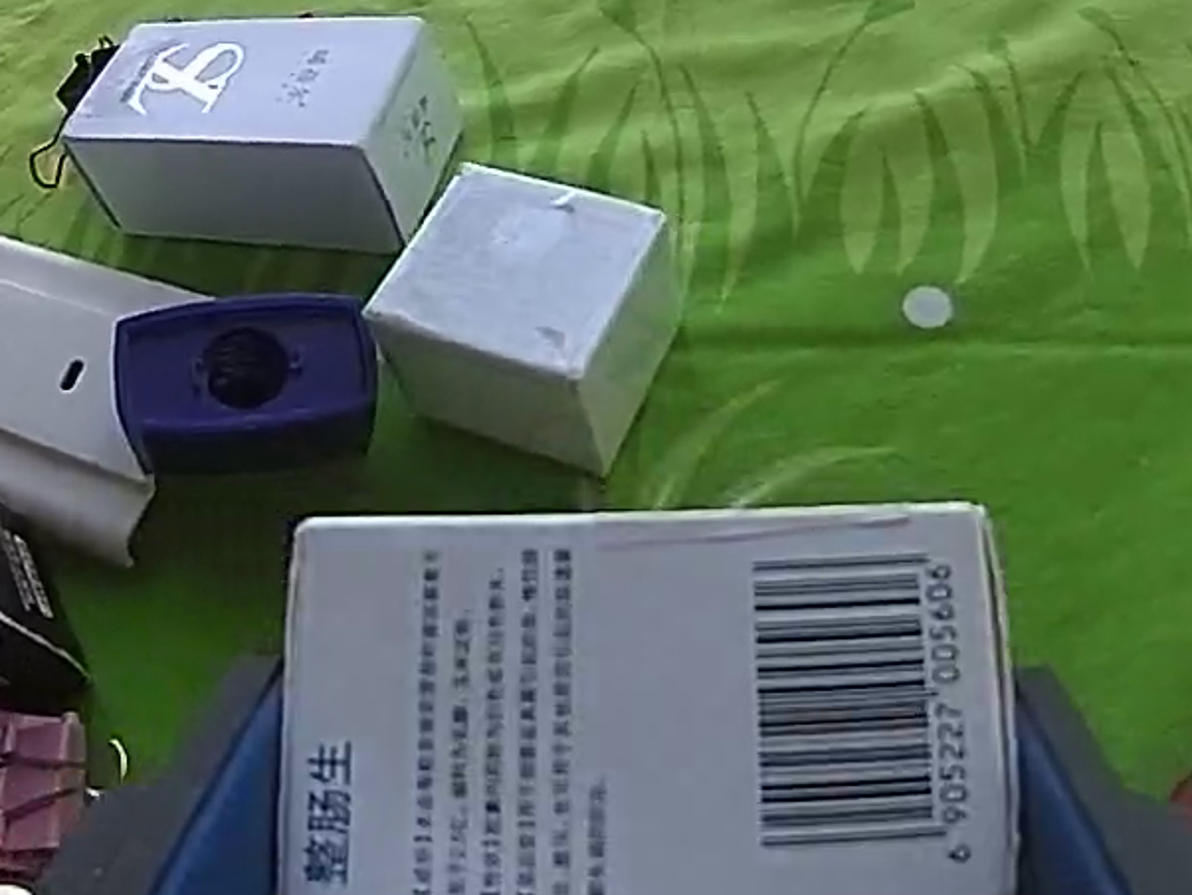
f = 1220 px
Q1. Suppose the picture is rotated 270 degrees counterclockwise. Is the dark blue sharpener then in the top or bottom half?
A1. Top

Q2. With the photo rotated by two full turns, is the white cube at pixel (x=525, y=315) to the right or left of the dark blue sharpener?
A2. Right

